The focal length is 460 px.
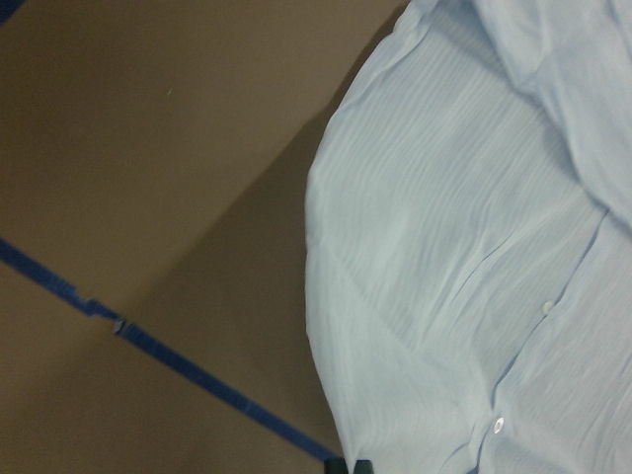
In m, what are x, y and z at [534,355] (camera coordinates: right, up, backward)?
(0.169, -0.089, -0.355)

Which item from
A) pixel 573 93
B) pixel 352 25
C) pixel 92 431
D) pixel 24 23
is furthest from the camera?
pixel 573 93

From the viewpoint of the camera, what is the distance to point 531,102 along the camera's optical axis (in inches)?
13.74

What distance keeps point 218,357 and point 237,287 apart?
47 millimetres

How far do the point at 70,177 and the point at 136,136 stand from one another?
0.143 ft

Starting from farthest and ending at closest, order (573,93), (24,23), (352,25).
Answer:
(573,93) > (352,25) > (24,23)

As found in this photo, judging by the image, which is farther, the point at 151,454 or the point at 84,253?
the point at 151,454

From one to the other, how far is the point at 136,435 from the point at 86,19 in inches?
9.80

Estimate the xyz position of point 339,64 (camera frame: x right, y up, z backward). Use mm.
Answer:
(15, 118, -309)

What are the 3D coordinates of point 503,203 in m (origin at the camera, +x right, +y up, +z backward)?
(0.137, 0.026, -0.338)

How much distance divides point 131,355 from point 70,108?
149 mm

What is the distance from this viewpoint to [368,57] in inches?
12.40

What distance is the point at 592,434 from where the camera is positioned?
0.38m

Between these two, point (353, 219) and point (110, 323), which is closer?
point (110, 323)

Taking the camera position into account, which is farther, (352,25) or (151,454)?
(352,25)

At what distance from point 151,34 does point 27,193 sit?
0.12m

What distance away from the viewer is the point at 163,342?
28.6 cm

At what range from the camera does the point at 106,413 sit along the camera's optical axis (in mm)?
278

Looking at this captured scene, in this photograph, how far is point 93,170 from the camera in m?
0.27

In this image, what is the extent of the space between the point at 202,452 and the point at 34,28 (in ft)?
0.89

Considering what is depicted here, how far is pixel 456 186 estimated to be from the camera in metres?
0.33

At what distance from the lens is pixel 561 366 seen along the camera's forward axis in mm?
365

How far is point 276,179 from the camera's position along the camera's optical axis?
0.30 meters
